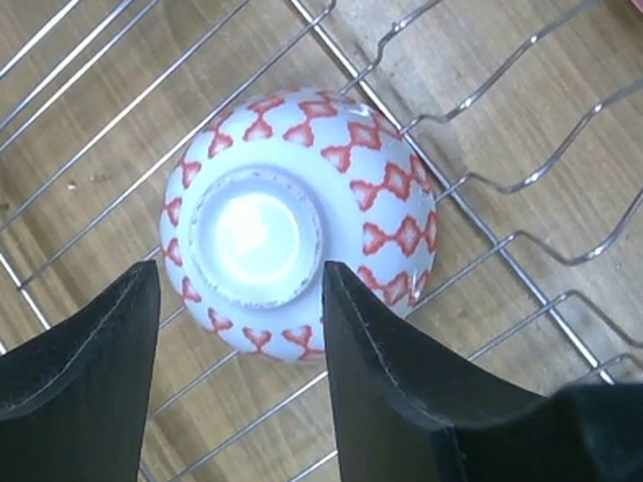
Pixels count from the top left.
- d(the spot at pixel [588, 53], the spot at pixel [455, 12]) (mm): 59
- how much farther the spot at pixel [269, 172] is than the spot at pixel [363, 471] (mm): 129
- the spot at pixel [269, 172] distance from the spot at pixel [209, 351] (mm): 134
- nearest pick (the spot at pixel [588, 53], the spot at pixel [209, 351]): spot at pixel [588, 53]
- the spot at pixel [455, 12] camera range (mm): 288
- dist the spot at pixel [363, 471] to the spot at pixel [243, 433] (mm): 241
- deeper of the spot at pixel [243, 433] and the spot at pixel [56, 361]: spot at pixel [243, 433]
